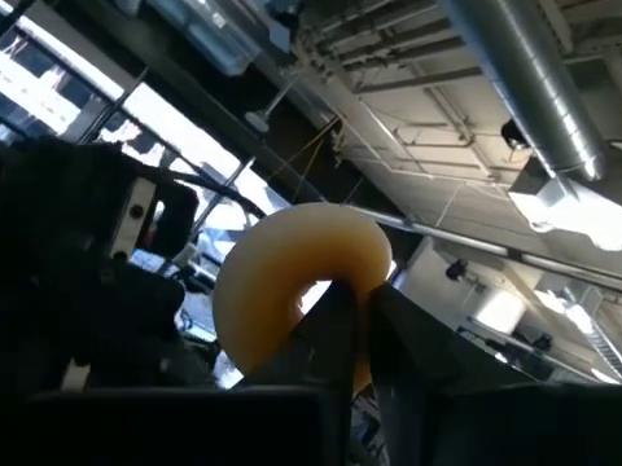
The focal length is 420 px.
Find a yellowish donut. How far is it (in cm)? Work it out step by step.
Location: (312, 244)
Opposite edges: (214, 319), (379, 226)
Size in pixels = √((379 − 214)² + (319 − 226)²) = 189 px
Actual size ≈ 4.9 cm
Distance from the camera = focal length × actual size ÷ size in pixels = 420 × 4.9 ÷ 189 = 10.9 cm
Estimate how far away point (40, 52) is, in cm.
377.9
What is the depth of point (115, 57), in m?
4.128
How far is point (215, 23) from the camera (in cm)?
395.2
